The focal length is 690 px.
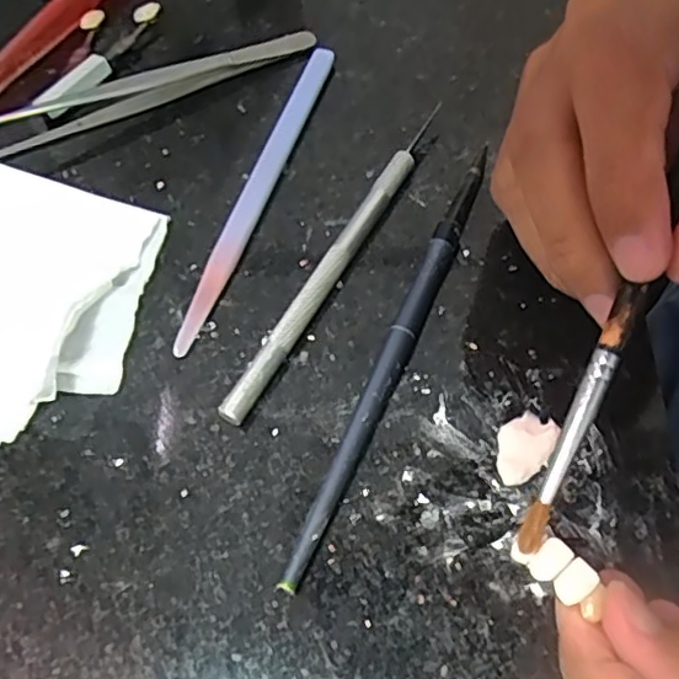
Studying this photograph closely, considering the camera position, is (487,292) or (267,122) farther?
(267,122)

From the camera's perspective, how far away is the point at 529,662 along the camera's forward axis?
17.7cm

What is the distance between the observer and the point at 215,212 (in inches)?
10.05

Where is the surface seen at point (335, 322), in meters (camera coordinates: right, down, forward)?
(-0.001, -0.005, 0.230)

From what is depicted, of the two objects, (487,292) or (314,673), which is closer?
(314,673)

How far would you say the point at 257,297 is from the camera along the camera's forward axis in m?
0.237

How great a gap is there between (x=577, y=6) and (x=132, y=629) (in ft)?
0.679

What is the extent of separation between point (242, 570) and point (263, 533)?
0.45 inches

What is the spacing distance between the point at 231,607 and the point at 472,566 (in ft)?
0.223

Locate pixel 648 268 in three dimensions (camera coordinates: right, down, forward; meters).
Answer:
(0.070, -0.016, 0.152)

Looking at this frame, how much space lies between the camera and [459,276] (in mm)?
234

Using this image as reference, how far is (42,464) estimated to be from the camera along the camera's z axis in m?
0.213

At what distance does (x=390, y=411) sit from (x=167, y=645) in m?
0.091

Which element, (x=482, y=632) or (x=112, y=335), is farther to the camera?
(x=112, y=335)

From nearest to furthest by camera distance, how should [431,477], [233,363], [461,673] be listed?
1. [461,673]
2. [431,477]
3. [233,363]

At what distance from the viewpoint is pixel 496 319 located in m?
0.227

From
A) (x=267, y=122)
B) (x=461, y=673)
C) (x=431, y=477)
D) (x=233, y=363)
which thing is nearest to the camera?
(x=461, y=673)

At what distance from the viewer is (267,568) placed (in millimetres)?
194

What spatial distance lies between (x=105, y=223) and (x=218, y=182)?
0.045 meters

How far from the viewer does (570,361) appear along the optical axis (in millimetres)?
217

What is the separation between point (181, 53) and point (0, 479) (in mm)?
186

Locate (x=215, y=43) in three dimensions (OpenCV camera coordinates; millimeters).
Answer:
(-50, -122, 298)

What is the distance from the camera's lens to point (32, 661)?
0.613 feet
